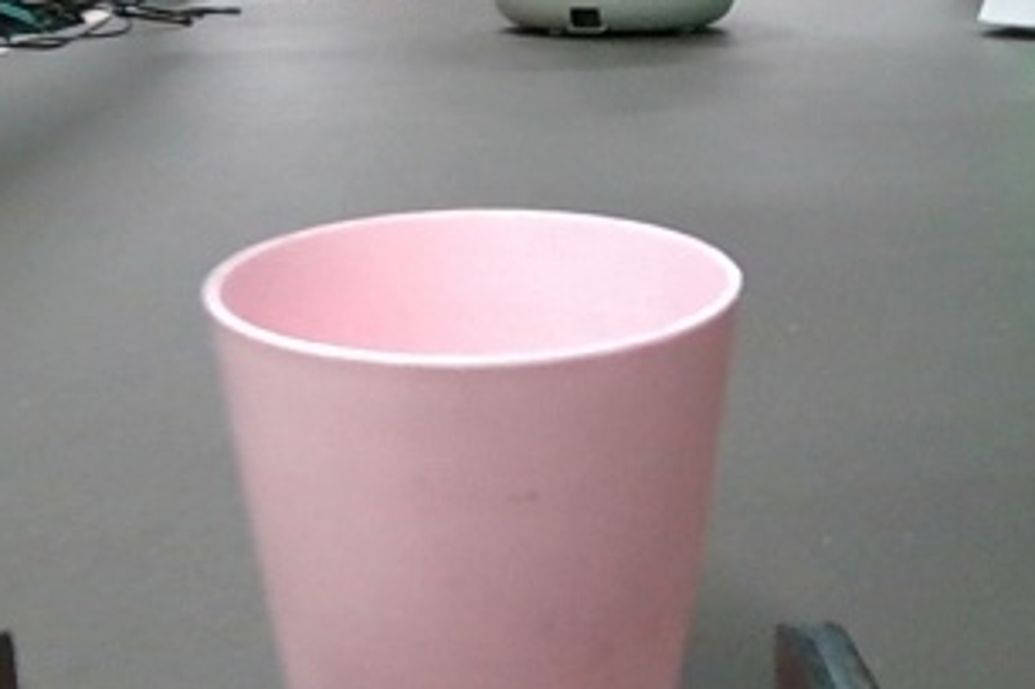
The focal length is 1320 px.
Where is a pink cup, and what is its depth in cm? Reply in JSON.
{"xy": [473, 395], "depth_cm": 15.5}
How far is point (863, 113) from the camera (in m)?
0.808
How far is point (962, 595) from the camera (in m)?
0.255
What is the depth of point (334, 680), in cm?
18.1
